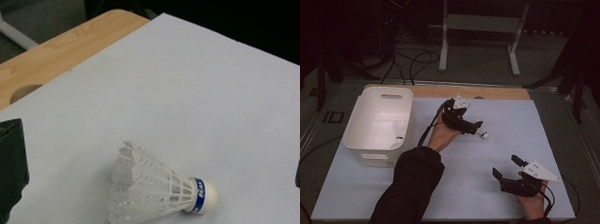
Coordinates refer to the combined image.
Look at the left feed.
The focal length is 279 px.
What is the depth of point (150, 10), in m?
1.454
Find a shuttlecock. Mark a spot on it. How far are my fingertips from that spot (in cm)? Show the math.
Where the fingertips would meet: at (161, 138), depth: about 11.2 cm
Shuttlecock: at (155, 188), depth: about 17.9 cm
Ahead = object depth - fingertip depth = 17.9 - 11.2 = 6.7 cm
Right of the fingertips: about 0.3 cm
Down from the fingertips: about 3.7 cm
Straight-line distance = sqrt(ahead^2 + right^2 + down^2) = sqrt(6.7^2 + 0.3^2 + 3.7^2) = 7.7 cm
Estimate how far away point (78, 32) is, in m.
0.429
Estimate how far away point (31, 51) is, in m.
0.389
